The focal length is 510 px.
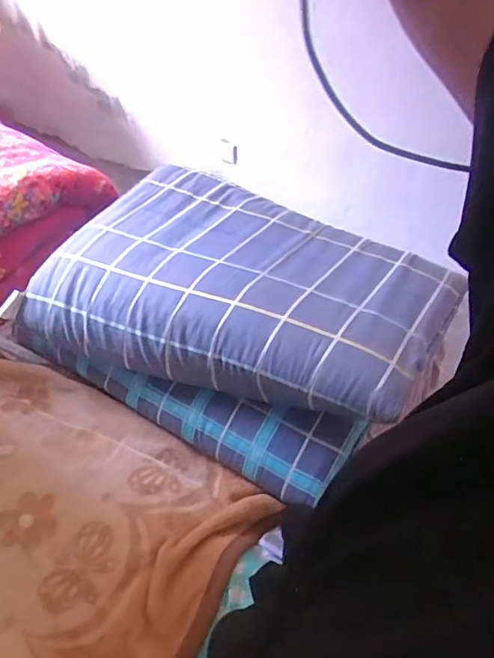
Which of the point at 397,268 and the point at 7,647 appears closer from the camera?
the point at 7,647

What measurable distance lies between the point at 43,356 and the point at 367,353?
808 millimetres

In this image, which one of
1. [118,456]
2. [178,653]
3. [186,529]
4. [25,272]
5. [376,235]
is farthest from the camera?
[376,235]

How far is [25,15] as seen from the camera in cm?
226.9

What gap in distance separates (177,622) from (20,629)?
256 mm

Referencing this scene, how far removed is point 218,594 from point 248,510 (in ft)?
0.54

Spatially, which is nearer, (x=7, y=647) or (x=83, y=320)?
(x=7, y=647)

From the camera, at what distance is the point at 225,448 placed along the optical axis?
103.0 cm

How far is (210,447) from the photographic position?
107.7 centimetres

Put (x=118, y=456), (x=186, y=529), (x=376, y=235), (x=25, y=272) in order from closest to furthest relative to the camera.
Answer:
(x=186, y=529) → (x=118, y=456) → (x=25, y=272) → (x=376, y=235)

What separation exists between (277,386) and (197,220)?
0.51 metres

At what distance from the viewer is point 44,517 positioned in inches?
37.50

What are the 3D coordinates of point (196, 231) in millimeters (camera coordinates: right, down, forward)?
(-119, -229, 1201)

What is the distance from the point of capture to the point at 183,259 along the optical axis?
1.10 m

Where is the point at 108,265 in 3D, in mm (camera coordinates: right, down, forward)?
(-301, -138, 1115)

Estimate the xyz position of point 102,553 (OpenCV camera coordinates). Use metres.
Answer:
(-0.256, 0.400, 0.910)

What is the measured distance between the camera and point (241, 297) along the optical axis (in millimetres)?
991

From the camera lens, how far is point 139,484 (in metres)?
1.01

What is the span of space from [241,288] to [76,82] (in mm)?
1916

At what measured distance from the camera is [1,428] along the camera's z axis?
1088 millimetres

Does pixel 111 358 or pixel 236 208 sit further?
pixel 236 208

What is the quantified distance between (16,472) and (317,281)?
712mm

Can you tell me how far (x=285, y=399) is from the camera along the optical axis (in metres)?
0.95
